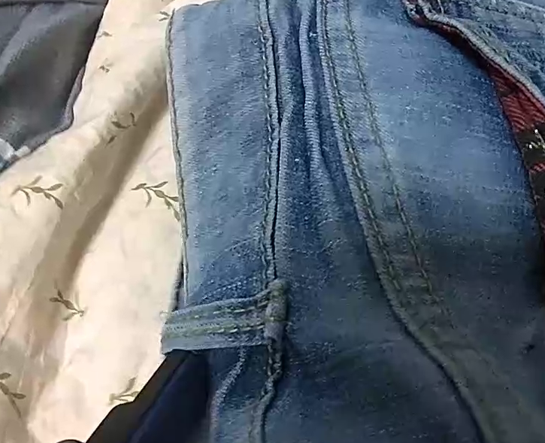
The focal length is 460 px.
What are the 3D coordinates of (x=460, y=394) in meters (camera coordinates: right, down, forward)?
(0.040, 0.039, 0.091)

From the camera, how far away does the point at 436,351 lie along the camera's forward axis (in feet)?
0.312

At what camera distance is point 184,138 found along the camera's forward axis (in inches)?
5.24

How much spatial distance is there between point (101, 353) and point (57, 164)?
75 millimetres

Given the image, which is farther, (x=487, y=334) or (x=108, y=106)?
(x=108, y=106)

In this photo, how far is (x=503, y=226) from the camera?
3.96 inches

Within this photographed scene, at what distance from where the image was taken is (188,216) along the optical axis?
12.3cm

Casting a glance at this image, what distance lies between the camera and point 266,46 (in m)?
0.132

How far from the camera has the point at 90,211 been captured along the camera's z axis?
0.590 feet

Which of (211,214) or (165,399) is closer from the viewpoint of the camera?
(165,399)

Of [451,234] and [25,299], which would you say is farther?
[25,299]

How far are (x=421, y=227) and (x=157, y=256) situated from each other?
0.103m

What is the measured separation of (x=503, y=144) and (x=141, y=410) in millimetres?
108

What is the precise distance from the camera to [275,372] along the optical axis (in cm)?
10.0

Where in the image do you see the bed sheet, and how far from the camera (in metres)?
[39,250], 0.160 metres

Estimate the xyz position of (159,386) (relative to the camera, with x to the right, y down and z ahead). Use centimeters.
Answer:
(-2.6, 3.5, 9.5)

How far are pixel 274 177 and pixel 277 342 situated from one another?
4.0 cm

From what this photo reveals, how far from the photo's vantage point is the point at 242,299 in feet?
0.348
